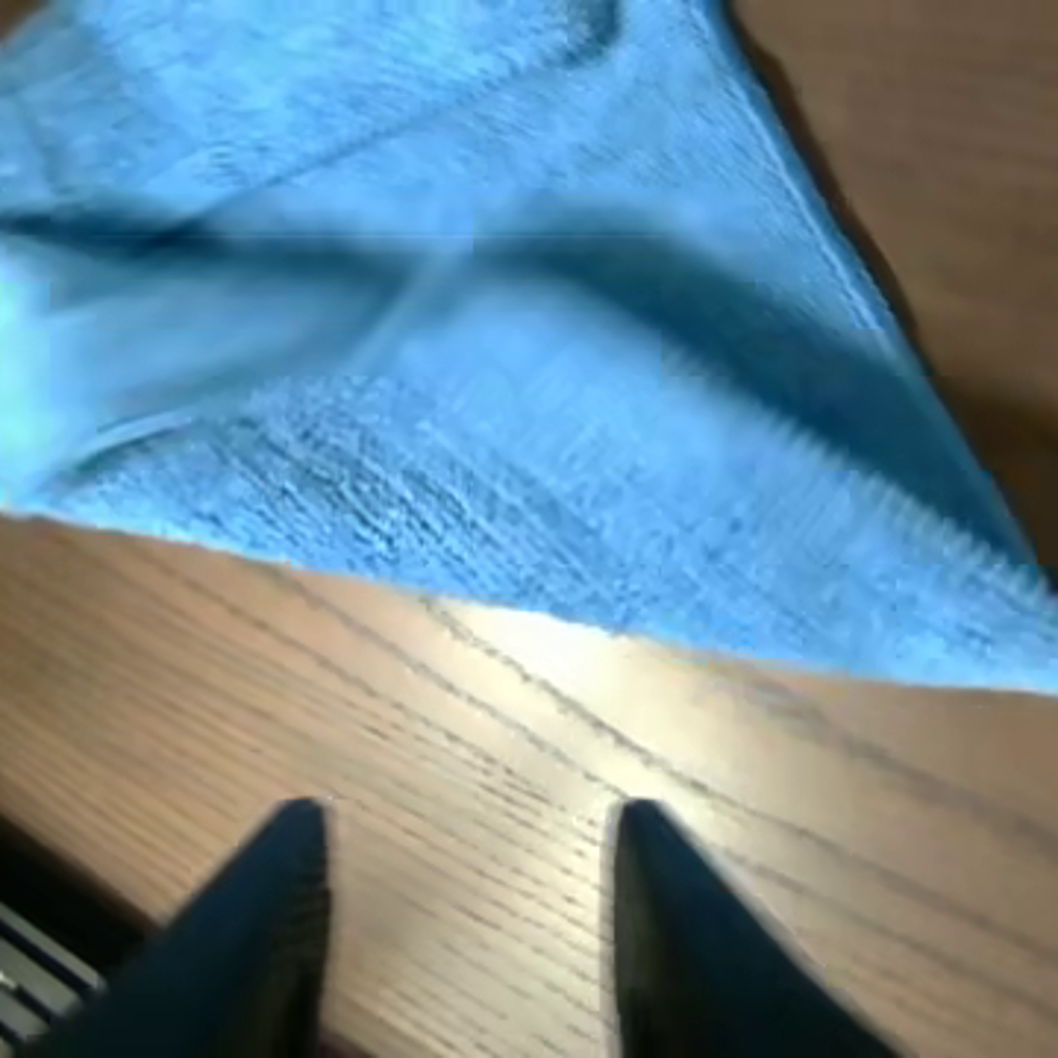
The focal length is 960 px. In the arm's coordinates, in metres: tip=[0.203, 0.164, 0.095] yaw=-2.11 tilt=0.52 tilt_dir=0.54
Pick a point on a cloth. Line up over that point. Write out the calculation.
Cloth: pixel (360, 289)
Where the gripper would land: (700, 617)
Gap right in the image ≈ -0.075 m
Gap up in the image ≈ 0.063 m
Image right, in the arm's axes = (cos(yaw), sin(yaw)) = (cos(-2.11), sin(-2.11)) = (-0.513, -0.858)
Image up, in the arm's axes = (-sin(yaw), cos(yaw)) = (0.858, -0.513)
Move = gap right * image right + gap up * image up = -0.075 * (-0.513, -0.858) + 0.063 * (0.858, -0.513) = (0.093, 0.032) m
Target = tip + move = (0.203, 0.164) + (0.093, 0.032) = (0.296, 0.196) m
Distance to move = sqrt(0.093^2 + 0.032^2) = 0.098 m
Lined up to begin with (within 0.02 m)? 0.098 >= 0.02, so no
